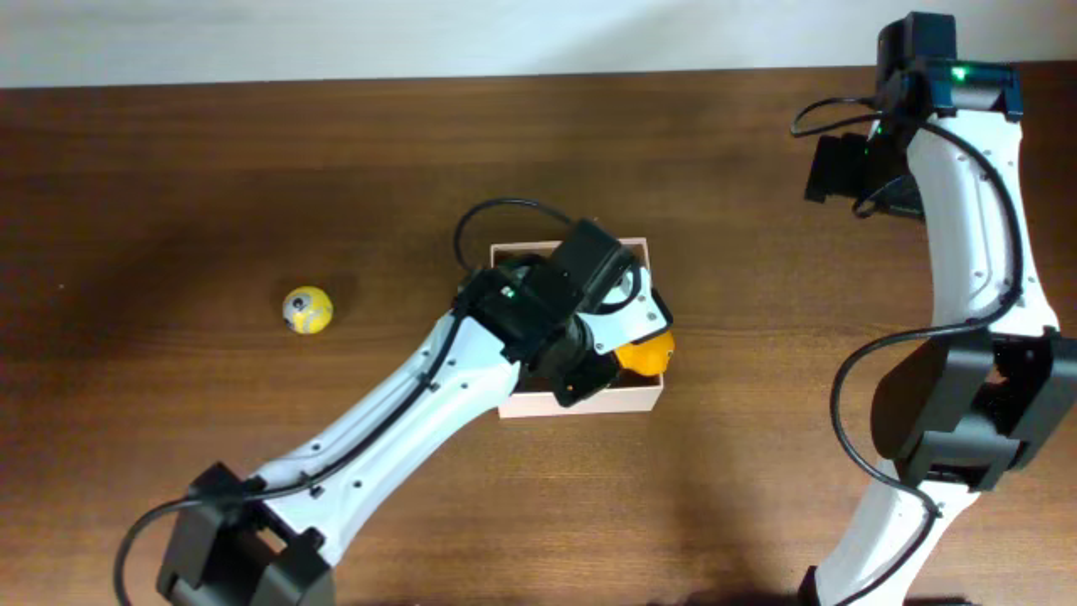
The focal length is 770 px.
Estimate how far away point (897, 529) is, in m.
0.588
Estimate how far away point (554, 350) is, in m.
0.540
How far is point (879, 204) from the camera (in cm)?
76.1
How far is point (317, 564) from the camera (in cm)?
40.9
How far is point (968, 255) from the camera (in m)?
0.515
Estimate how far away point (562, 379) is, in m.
0.705
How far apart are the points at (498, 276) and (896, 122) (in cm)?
34.4
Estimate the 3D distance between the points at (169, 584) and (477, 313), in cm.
24.8
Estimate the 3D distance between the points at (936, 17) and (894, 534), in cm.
42.9
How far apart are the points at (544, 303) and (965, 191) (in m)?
0.304
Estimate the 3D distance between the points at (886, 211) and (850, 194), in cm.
4.2
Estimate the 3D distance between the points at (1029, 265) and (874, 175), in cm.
22.9
